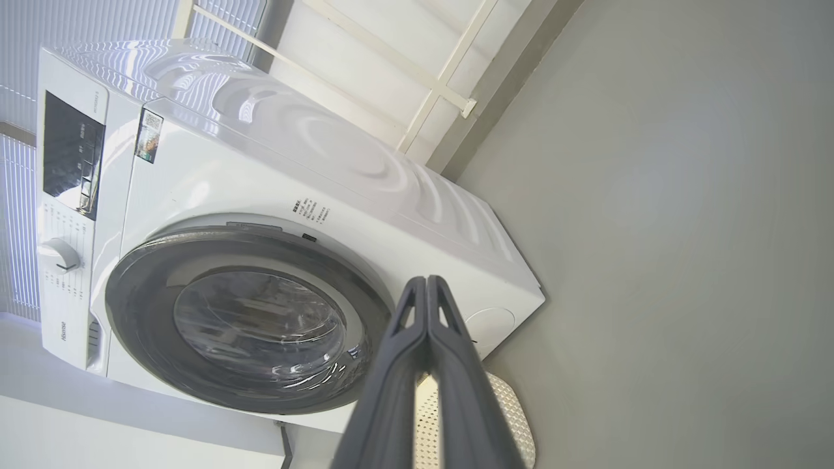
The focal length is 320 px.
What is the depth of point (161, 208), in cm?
41.0
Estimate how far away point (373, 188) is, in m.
0.499
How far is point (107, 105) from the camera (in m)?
0.354
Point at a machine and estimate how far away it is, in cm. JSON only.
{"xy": [273, 169], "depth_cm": 40.0}
